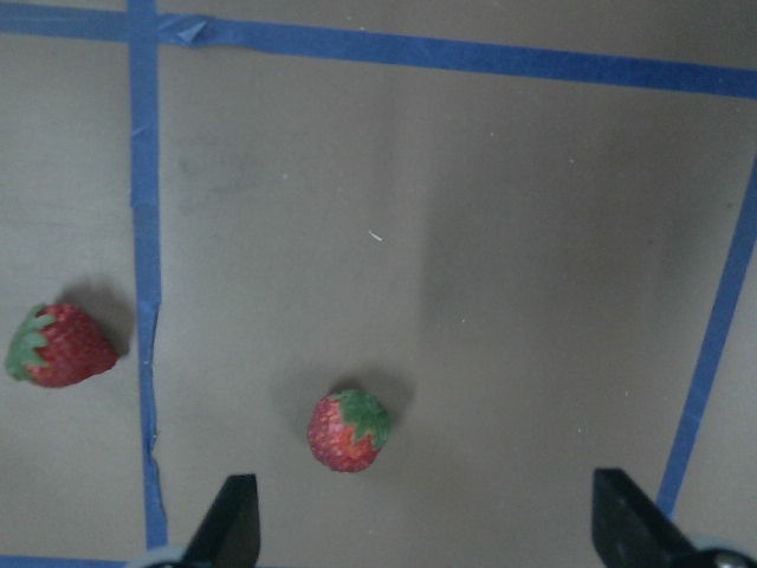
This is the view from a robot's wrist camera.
left-right and up-down from the gripper axis to the red strawberry at <59, 348> (millimetres; count left and down as positive): (127, -32)
tool tip to the red strawberry at <59, 348> along axis (millimetres): 37
